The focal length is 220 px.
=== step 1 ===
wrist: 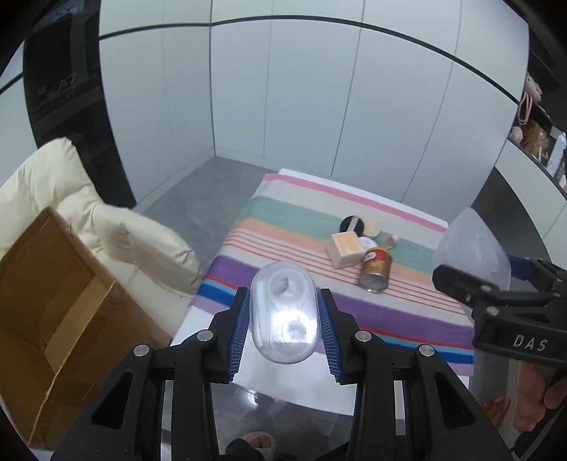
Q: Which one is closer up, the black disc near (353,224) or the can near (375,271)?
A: the can
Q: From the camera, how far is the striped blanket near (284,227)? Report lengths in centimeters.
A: 45.5 centimeters
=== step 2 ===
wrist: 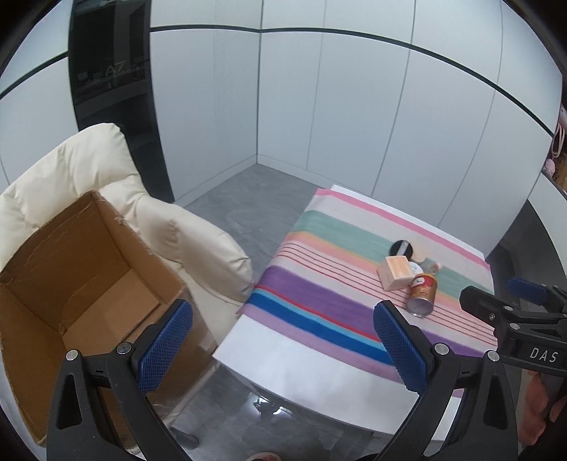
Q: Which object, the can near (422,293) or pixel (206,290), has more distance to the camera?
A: pixel (206,290)
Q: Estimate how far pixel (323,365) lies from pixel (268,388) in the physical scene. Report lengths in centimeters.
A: 8.8 centimeters
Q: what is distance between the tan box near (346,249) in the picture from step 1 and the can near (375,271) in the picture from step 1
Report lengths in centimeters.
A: 6.6 centimeters
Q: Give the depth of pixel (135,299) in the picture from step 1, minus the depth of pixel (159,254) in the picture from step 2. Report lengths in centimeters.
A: -7.4 centimeters
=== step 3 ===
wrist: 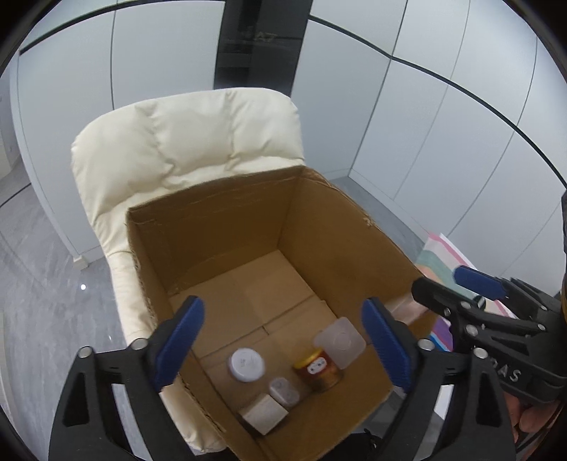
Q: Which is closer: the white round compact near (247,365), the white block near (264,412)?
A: the white block
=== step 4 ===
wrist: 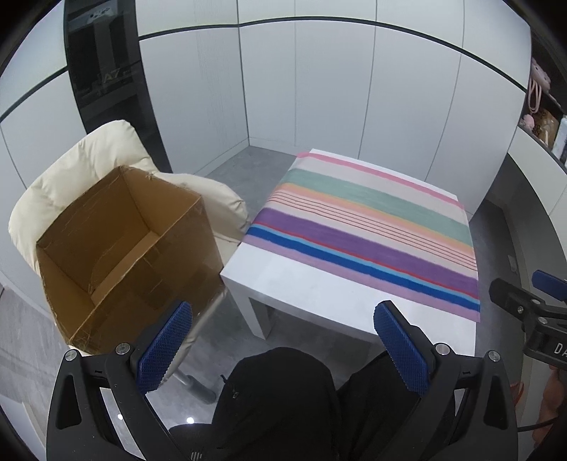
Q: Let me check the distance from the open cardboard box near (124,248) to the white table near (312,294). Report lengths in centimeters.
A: 47.9 centimeters
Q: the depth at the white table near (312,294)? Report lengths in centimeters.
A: 37.1 centimeters
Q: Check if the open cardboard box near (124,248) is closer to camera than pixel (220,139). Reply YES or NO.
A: YES
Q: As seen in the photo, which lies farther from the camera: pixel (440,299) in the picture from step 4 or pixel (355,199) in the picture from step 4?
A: pixel (355,199) in the picture from step 4
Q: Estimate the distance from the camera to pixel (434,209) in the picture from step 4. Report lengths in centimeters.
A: 50.9 centimeters
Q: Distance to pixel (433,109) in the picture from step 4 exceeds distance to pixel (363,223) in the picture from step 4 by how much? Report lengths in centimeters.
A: 31.7 centimeters
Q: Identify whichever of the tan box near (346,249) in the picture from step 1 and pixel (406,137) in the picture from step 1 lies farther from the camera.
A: pixel (406,137) in the picture from step 1
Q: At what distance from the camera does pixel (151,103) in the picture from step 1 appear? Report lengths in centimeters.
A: 81.1 centimeters
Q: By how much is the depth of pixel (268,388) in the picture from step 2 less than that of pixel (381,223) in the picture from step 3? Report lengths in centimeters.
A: 107.6 centimeters
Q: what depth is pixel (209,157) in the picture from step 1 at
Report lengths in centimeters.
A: 149.9 centimeters
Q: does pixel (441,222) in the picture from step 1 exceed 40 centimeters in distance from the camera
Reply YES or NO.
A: YES
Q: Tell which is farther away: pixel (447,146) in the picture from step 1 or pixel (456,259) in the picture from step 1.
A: pixel (447,146) in the picture from step 1
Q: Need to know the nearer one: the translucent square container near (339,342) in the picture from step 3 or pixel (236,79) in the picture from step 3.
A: the translucent square container near (339,342) in the picture from step 3
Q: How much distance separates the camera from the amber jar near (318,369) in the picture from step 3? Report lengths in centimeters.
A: 28.3 centimeters
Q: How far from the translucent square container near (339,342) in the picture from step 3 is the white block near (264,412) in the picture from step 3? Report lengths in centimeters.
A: 18.0 centimeters
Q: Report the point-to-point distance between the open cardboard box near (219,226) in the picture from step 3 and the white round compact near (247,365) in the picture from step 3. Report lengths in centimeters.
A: 22.0 centimeters
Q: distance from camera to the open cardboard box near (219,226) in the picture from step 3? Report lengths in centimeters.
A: 33.0 centimeters
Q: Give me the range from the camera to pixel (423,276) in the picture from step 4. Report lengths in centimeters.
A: 37.9 centimeters
